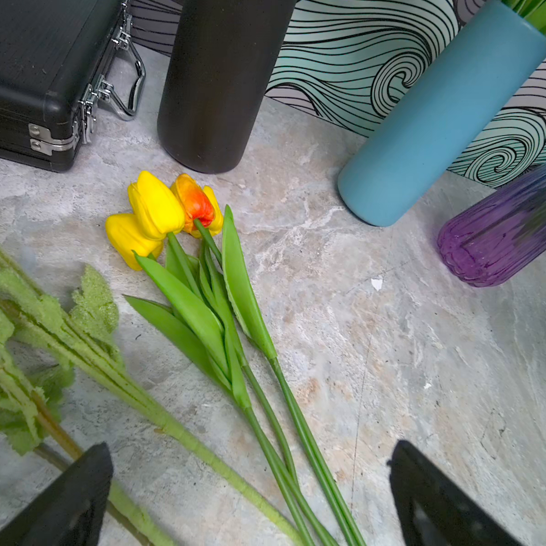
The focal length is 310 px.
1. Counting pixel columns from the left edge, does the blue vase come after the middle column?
Yes.
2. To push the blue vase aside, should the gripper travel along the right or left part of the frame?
Right.
